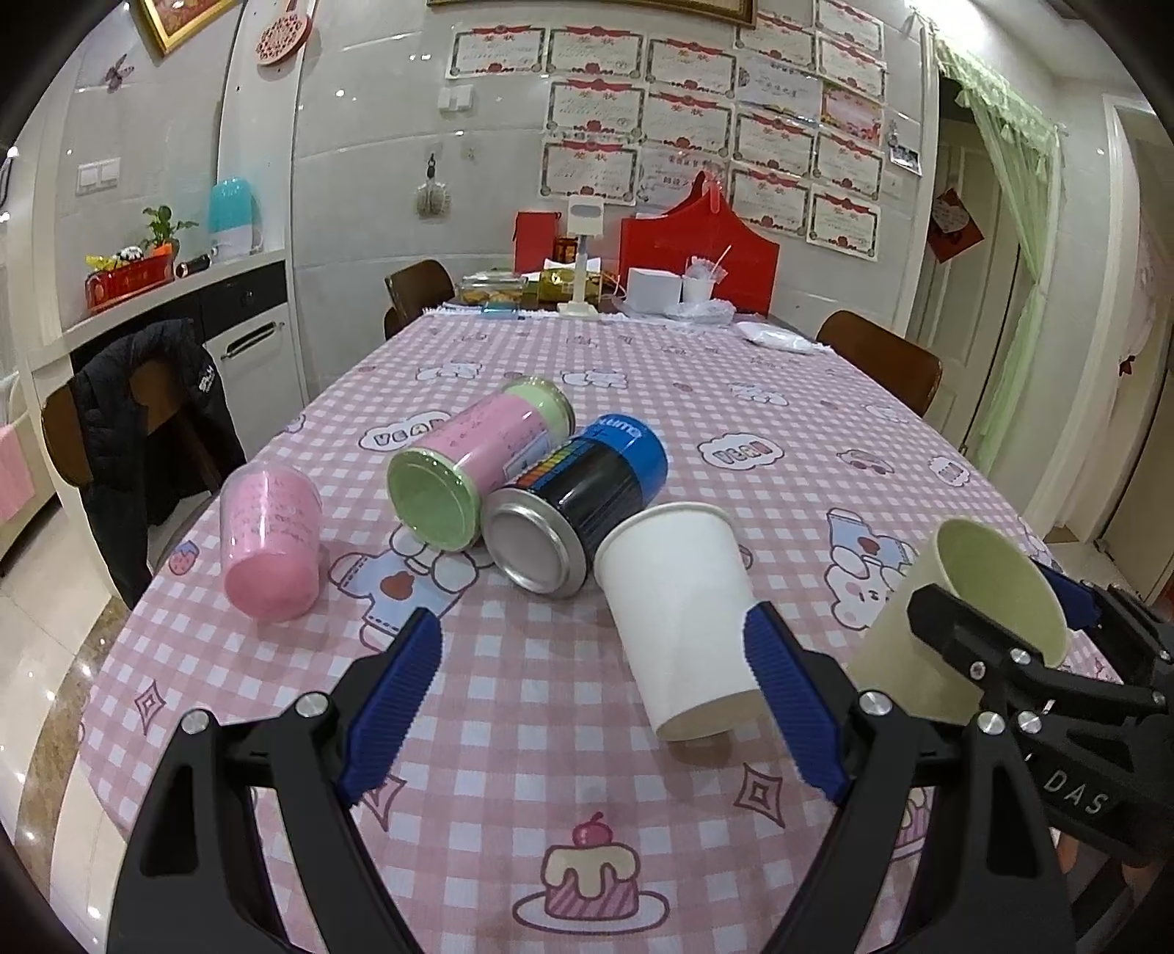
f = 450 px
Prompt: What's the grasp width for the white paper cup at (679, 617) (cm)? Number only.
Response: 5.9

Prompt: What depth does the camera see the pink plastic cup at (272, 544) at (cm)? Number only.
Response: 18.2

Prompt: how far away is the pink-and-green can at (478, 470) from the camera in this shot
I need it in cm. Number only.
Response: 23.7

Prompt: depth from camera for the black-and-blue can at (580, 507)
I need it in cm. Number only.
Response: 21.4

